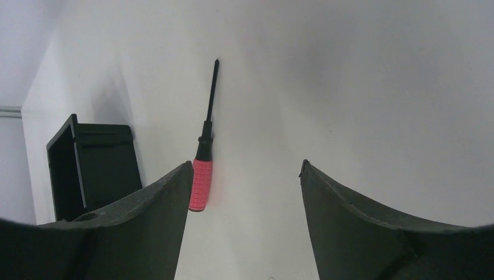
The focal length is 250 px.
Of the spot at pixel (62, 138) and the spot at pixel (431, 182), the spot at pixel (62, 138) is higher.
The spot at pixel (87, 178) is 6.6 cm above the table.
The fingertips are 6.8 cm off the table.
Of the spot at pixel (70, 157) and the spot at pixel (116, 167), the spot at pixel (70, 157) is higher.
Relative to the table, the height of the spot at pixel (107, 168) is 4.2 cm.
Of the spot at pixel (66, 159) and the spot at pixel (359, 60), the spot at pixel (66, 159) is higher.
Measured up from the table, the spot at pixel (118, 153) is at 2.3 cm.
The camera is 18.5 cm above the table.
